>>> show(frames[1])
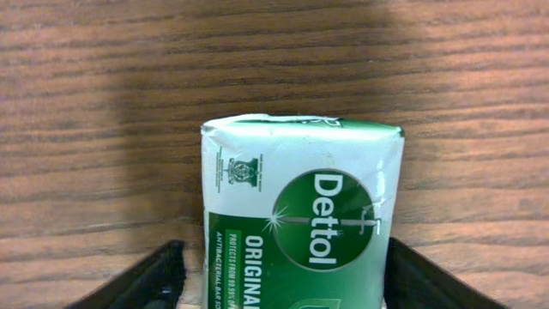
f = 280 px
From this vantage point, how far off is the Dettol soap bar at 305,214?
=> Approximately 7.2 cm.
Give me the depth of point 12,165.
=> That's 9.7 cm.
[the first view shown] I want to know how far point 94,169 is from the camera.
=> Somewhere near 9.8 cm.
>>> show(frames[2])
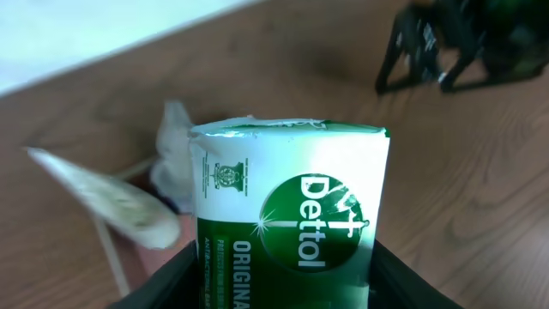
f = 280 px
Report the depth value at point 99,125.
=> The camera is 40.2 cm from point 99,125.
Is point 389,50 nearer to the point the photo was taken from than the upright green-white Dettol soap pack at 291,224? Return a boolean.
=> False
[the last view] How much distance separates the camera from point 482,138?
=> Roughly 48.7 cm.
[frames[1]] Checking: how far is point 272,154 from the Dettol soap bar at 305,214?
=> The distance is about 1.8 cm.
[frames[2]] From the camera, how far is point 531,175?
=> 46.8 cm or so.
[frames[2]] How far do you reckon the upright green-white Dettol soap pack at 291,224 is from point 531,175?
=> Roughly 58.5 cm in a straight line.
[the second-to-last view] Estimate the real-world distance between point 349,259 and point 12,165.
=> Approximately 11.8 cm.
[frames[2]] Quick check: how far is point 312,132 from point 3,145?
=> 48.2 cm
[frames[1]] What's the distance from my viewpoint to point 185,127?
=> It's 9.7 cm away.
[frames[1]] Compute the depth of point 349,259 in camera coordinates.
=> Close to 7.4 cm.
